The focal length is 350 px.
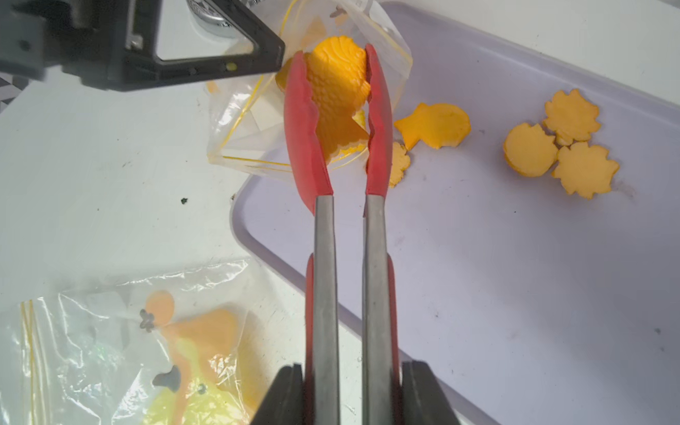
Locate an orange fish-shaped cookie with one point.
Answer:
(340, 90)

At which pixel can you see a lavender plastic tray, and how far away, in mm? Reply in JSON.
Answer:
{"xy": [562, 292], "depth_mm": 260}

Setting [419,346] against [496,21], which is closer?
[419,346]

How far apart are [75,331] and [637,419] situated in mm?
426

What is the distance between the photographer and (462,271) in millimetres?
272

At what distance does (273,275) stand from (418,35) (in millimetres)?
254

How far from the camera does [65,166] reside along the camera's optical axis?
35.6 centimetres

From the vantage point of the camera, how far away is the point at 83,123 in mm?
368

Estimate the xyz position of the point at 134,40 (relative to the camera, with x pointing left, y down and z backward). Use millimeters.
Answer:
(90, -70, -142)

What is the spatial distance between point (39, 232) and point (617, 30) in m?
0.578

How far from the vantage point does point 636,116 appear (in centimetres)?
28.5

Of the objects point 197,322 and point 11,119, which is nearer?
point 197,322

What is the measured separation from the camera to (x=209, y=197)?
31.9 centimetres

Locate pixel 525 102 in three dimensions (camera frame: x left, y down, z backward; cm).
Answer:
(-15.9, -9.0, -30.1)

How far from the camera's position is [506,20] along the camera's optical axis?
1.068ft

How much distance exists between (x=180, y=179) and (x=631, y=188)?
380 millimetres

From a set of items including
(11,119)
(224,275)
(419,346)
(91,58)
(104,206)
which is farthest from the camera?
(11,119)

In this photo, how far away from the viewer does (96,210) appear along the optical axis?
1.100ft

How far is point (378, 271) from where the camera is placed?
10.6 cm
